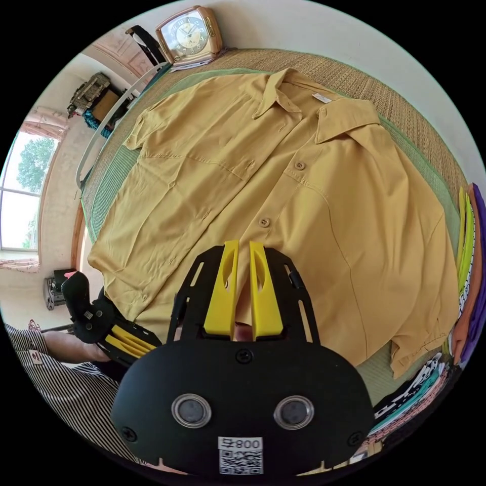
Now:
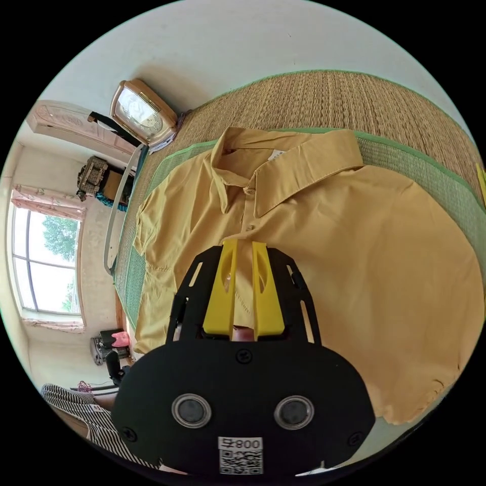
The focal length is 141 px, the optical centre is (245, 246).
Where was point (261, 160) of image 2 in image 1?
[305, 96]
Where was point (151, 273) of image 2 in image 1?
[143, 162]
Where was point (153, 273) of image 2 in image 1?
[146, 162]
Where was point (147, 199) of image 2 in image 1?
[159, 102]
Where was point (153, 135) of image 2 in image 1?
[184, 57]
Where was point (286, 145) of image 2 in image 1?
[326, 95]
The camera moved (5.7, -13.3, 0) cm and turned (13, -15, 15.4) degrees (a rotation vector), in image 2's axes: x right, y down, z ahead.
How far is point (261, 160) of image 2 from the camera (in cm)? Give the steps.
In image 1: (305, 96)
Lens distortion: too large to triangulate
Estimated depth ≈ 18.5 cm
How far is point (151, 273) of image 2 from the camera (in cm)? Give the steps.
In image 1: (143, 162)
Lens distortion: too large to triangulate
Estimated depth ≈ 30.6 cm
